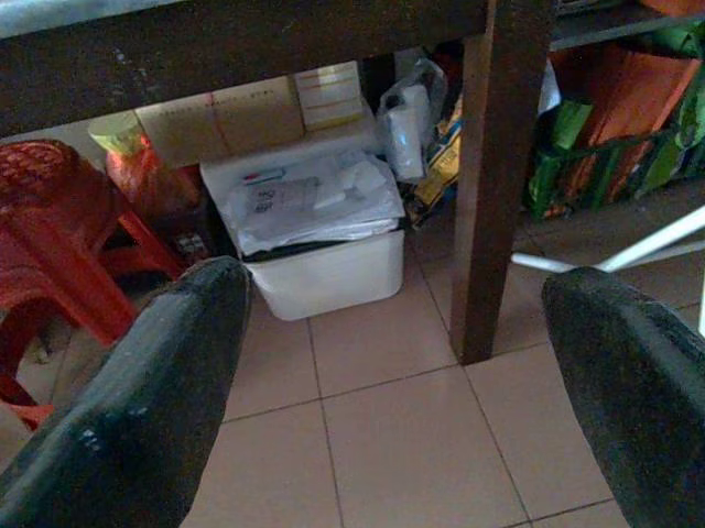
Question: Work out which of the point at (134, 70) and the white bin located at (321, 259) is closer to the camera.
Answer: That's the point at (134, 70).

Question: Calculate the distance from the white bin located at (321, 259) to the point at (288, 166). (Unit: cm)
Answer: They're about 22.6 centimetres apart.

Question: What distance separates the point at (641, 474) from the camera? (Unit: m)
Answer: Roughly 0.070 metres.

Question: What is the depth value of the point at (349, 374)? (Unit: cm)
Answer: It's roughly 88.0 centimetres from the lens.

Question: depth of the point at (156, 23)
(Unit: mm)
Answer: Roughly 341 millimetres.

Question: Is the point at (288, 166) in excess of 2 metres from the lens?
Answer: No.

